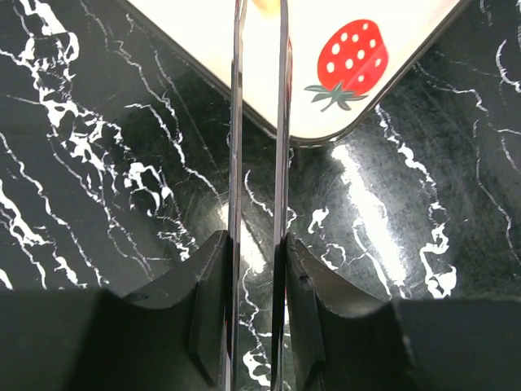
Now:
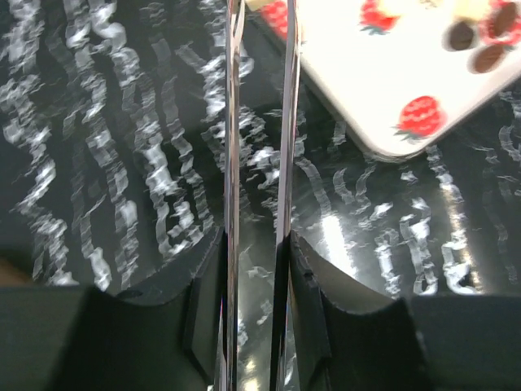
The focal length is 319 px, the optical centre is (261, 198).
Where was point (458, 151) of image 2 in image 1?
[424, 103]
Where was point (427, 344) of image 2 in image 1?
on the gripper
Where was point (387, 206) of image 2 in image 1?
[327, 209]
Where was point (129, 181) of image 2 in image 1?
out of view
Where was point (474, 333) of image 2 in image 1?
on the gripper
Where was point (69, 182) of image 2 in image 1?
out of view
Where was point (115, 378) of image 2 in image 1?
on the gripper
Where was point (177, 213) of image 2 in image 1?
[57, 265]
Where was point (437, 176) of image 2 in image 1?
[395, 150]
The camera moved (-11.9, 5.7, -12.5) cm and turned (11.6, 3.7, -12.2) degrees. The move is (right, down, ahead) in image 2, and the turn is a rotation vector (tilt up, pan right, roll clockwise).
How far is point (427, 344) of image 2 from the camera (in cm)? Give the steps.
In image 1: it moves with the camera, so can't triangulate
Depth ~ 3.6 cm
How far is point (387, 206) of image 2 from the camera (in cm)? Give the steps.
In image 1: (327, 209)
Lens distortion: small
With the camera's turn undone = (327, 209) rotated by (-11.6, -3.7, 12.2) degrees = (297, 286)
Shift in x = 297 - 387 = -90 px
Pixels from centre = 297 - 261 = 36 px
Depth = (focal length * move right - pixels from centre * move ahead) / shift = (319 * (-11.9) - 36 * (-12.5)) / (-90) = (-3796.1 - (-450)) / (-90) = -3346.1 / (-90) = 37.2 cm
